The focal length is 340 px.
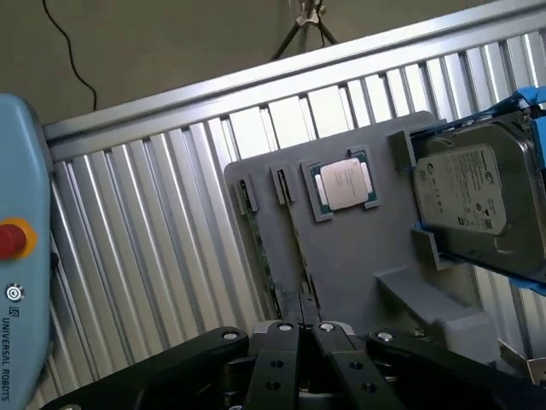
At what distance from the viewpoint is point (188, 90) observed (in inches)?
12.89

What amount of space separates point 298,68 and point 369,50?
72mm

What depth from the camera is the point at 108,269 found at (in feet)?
1.114

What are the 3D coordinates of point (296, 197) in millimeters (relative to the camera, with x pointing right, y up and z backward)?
(23, 11, -325)

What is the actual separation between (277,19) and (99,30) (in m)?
0.613

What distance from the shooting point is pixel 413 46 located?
1.075ft

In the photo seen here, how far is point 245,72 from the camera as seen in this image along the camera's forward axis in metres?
0.327

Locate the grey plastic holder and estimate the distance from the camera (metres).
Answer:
(358, 255), 0.329 metres

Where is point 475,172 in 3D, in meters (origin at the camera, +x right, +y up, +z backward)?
(0.136, 0.024, -0.222)

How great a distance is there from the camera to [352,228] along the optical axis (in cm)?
32.8

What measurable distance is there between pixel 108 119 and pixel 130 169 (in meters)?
0.054

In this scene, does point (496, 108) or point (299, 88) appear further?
point (299, 88)

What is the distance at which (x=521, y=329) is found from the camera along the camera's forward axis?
346 mm

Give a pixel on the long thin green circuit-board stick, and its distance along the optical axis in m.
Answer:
(264,254), 0.322 m

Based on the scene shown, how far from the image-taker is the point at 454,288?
13.05 inches

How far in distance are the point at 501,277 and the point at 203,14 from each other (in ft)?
3.850

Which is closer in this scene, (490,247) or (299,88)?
(490,247)

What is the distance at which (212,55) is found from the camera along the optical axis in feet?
3.731

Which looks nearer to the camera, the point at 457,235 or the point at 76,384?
the point at 457,235
